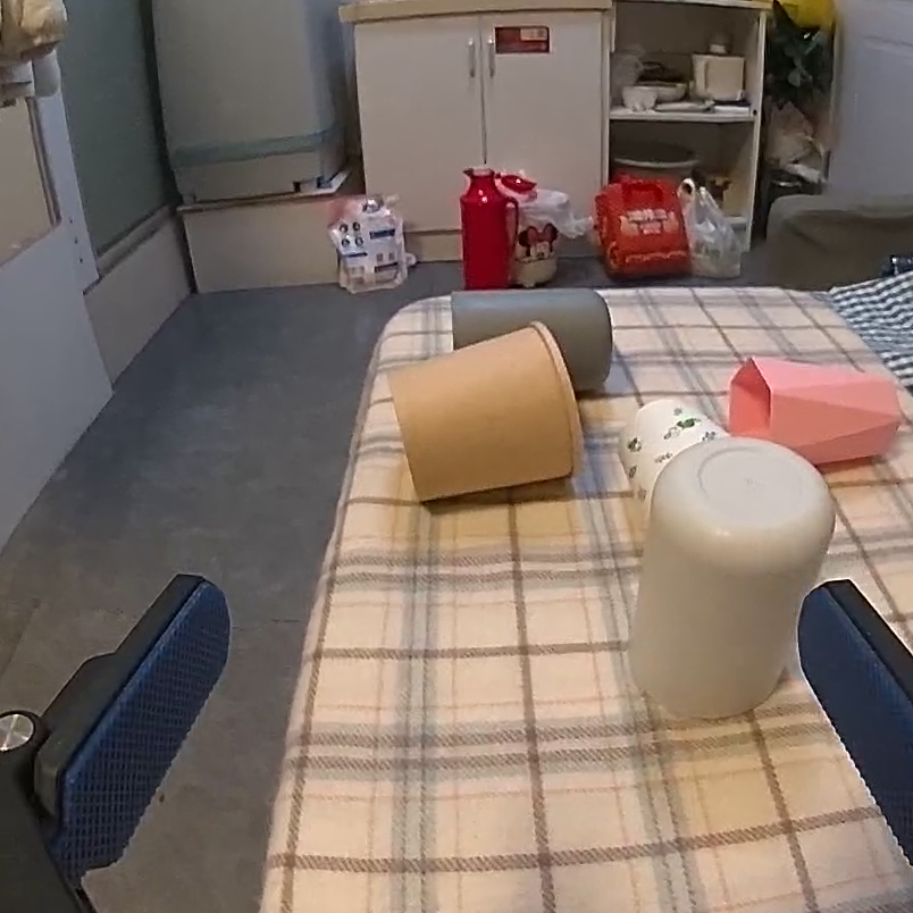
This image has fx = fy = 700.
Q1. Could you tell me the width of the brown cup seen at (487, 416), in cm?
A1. 9.0 centimeters

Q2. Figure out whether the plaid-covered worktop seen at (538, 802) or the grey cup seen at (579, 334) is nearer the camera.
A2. the plaid-covered worktop

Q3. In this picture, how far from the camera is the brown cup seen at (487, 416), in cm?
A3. 35.4 centimeters

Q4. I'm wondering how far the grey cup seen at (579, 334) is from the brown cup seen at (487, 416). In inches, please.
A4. 4.7 inches

